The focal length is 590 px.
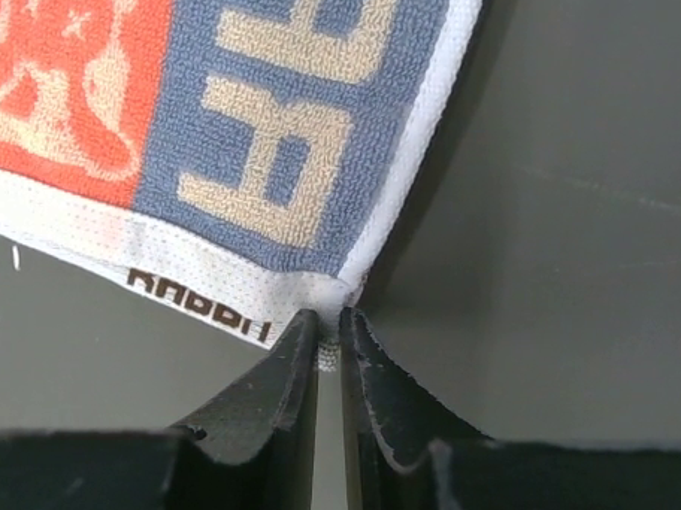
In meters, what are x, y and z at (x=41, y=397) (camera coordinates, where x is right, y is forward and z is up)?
(-0.097, 0.189, -0.046)

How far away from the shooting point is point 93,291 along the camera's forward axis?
17.2cm

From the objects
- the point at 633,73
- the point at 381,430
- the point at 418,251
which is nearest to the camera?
the point at 381,430

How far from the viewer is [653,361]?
0.436 ft

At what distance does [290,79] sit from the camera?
130mm

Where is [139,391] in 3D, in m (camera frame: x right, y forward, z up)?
(-0.061, 0.177, -0.041)

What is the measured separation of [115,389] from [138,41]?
0.340 ft

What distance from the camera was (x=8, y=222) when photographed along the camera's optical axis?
0.161 meters

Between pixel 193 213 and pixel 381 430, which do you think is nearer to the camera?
pixel 381 430

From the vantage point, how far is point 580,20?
0.119 m

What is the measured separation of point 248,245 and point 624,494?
0.118 meters

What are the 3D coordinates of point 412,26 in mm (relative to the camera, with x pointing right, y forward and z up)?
(15, 120, 48)

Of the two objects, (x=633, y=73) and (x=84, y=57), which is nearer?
(x=633, y=73)

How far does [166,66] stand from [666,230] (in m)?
0.119

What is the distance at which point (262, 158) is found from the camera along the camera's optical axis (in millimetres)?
136

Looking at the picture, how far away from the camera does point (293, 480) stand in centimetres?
7.0

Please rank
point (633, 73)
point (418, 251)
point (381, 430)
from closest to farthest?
point (381, 430)
point (633, 73)
point (418, 251)

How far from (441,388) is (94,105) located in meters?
0.113

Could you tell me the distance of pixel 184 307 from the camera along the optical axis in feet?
0.514

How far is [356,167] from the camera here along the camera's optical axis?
0.431ft

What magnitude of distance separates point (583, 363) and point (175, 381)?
112 mm

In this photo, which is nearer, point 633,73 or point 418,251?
point 633,73

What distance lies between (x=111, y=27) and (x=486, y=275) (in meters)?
0.107
